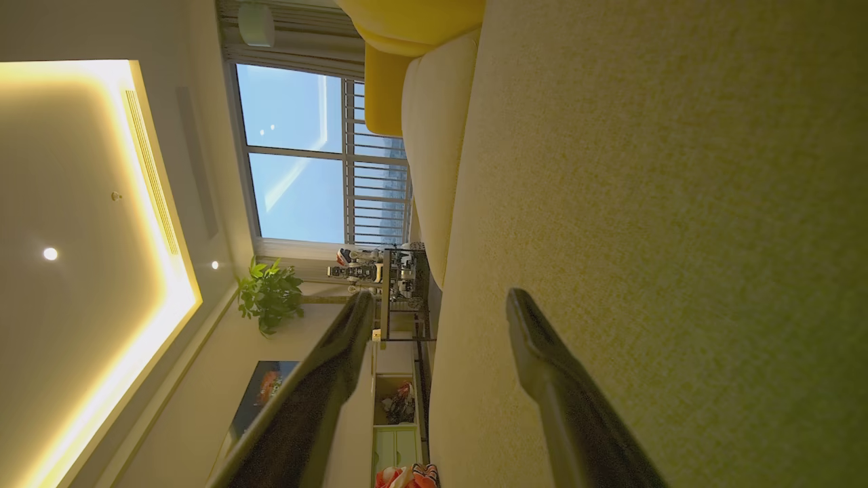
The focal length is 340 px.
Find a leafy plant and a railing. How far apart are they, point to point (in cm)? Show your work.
Leafy plant: pixel (269, 293), depth ≈ 369.9 cm
Railing: pixel (378, 188), depth ≈ 432.7 cm
Offset in the image plane ≈ 171.4 cm
Depth offset = 432.7 - 369.9 = 62.8 cm
Total distance = √(offset in the image plane² + depth offset²) = √(171.4² + 62.8²) = 182.5 cm
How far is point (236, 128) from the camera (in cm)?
368.0
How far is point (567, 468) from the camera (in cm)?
6.3
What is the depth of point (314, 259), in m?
4.495
